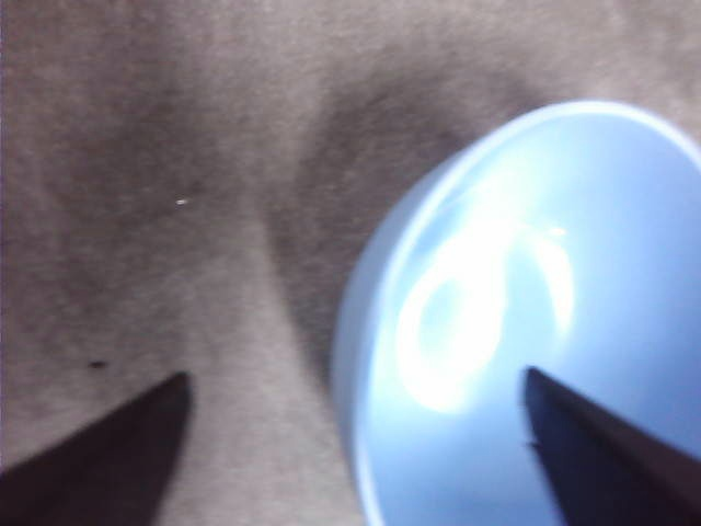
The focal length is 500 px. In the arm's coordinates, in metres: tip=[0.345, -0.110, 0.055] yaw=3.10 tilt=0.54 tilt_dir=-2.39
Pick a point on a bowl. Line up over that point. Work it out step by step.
Bowl: pixel (570, 242)
Going straight down, the gripper lands at: (320, 360)
Error right in the image ≈ 0.085 m
Error up in the image ≈ 0.038 m
Image right, in the arm's axes = (cos(yaw), sin(yaw)) = (cos(3.10), sin(3.10)) = (-0.999, 0.042)
Image up, in the arm's axes = (-sin(yaw), cos(yaw)) = (-0.042, -0.999)
Move = error right × image right + error up × image up = 0.085 × (-0.999, 0.042) + 0.038 × (-0.042, -0.999) = (-0.087, -0.034) m
Target = tip + move = (0.345, -0.110) + (-0.087, -0.034) = (0.258, -0.144) m
Length of the move = √((-0.087)² + (-0.034)²) = 0.093 m
Already lined up (within 0.02 m)? 0.093 ≥ 0.02, so no
